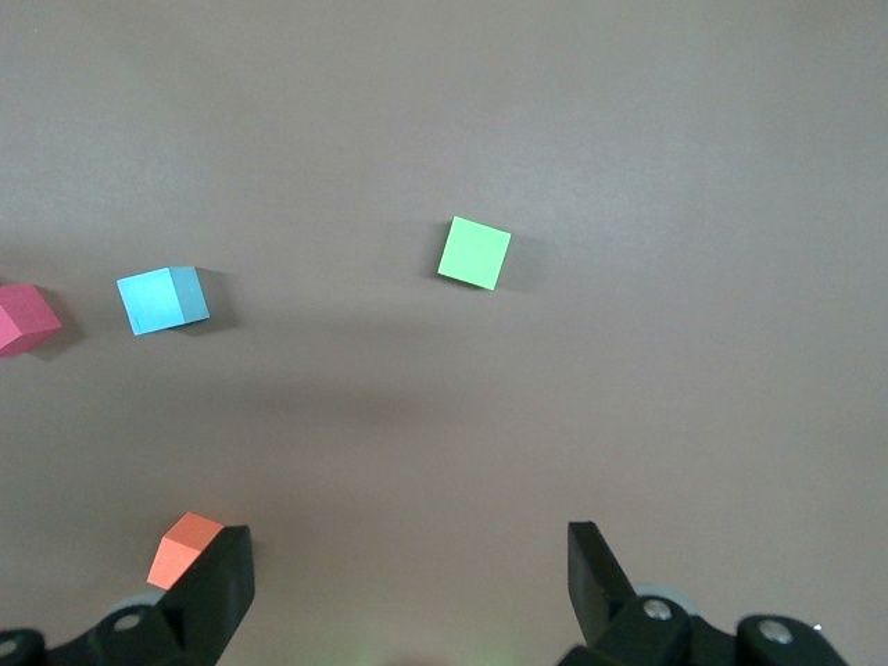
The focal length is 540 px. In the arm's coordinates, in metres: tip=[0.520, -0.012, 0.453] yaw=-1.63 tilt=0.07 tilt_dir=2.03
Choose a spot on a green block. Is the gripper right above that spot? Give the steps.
Green block: at (475, 253)
Where the gripper would land: (457, 327)
Gap right in the picture ≈ 0.020 m
Gap up in the picture ≈ 0.084 m
Picture right, in the arm's axes = (cos(yaw), sin(yaw)) = (cos(-1.63), sin(-1.63)) = (-0.059, -0.998)
Picture up, in the arm's axes = (-sin(yaw), cos(yaw)) = (0.998, -0.059)
Move = gap right × picture right + gap up × picture up = 0.020 × (-0.059, -0.998) + 0.084 × (0.998, -0.059) = (0.083, -0.025) m
New position = tip + move = (0.520, -0.012) + (0.083, -0.025) = (0.603, -0.037) m
Length of the move = √(0.083² + (-0.025)²) = 0.087 m
Lined up (within 0.02 m)? 0.087 ≥ 0.02, so no
